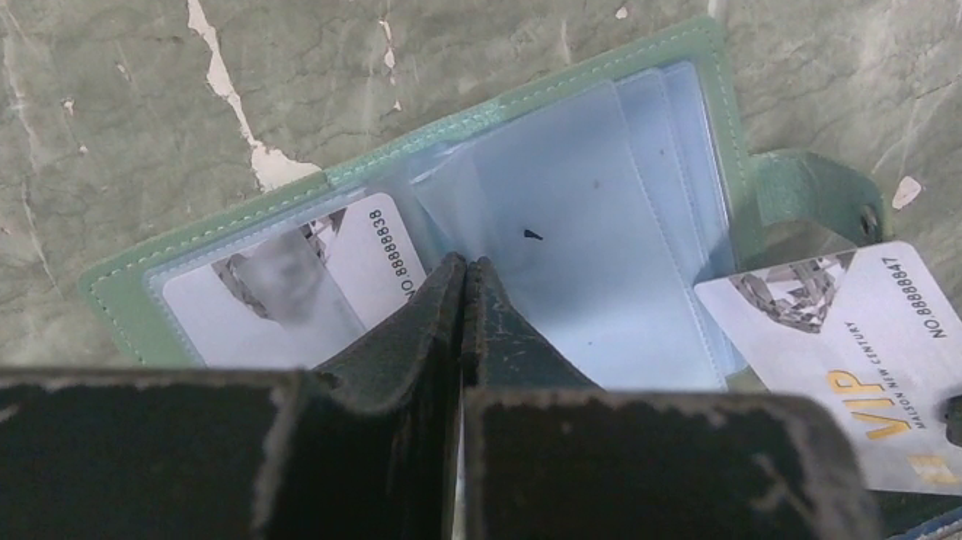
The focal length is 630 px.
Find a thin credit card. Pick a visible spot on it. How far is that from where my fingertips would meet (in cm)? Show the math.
Where the fingertips would meet: at (468, 268), depth ≈ 14.9 cm
Thin credit card: at (280, 303), depth ≈ 15.0 cm
Ahead = object depth − fingertip depth = 15.0 − 14.9 = 0.1 cm
Right of the fingertips ≈ -4.5 cm
Down from the fingertips ≈ 0.9 cm
Straight-line distance = √(ahead² + right² + down²) = √(0.1² + (-4.5)² + 0.9²) = 4.6 cm
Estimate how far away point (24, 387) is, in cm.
3.4
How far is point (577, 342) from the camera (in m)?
0.170
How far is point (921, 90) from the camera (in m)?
0.178
